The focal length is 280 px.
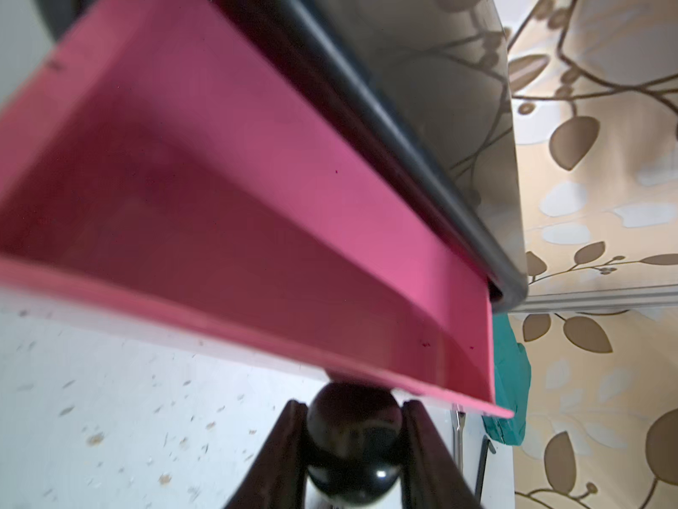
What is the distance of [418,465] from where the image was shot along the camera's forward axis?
0.069 m

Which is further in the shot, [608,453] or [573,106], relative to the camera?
[608,453]

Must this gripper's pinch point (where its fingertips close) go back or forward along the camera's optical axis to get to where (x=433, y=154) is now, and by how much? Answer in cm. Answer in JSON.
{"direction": "back", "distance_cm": 2.0}

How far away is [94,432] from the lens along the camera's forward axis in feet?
0.518

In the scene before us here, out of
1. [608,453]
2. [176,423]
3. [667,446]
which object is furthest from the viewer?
[608,453]

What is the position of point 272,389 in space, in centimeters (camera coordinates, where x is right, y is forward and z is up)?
(-5.2, 23.1, -10.1)

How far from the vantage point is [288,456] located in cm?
7.3

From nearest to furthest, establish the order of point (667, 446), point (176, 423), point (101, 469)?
1. point (101, 469)
2. point (176, 423)
3. point (667, 446)

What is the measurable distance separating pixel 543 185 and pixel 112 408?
0.525 m

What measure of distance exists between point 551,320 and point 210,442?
2.612 ft

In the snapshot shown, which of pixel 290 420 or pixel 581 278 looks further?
pixel 581 278

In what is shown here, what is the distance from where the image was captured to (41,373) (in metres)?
0.149

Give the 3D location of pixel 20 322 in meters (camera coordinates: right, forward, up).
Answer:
(-0.154, 0.147, -0.031)

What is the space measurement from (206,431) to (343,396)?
159mm

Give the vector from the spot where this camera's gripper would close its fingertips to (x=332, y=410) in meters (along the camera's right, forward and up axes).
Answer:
(-0.007, -0.015, 0.009)

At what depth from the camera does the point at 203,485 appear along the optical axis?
188mm

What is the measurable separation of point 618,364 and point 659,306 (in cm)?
14.2

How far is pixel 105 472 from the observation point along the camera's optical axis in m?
0.158

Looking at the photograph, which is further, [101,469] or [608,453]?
[608,453]

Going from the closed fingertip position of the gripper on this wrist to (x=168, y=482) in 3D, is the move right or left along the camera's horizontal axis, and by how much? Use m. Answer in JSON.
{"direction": "left", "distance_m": 0.107}

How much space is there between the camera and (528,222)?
18.80 inches

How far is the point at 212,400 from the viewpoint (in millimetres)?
199

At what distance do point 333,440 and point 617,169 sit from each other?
490 millimetres

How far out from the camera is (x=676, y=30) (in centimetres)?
23.2

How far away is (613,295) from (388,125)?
0.812 meters

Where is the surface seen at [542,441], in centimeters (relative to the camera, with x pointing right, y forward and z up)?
(45.6, 60.9, -39.0)

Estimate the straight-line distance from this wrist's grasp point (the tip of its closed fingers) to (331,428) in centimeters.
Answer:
2.1
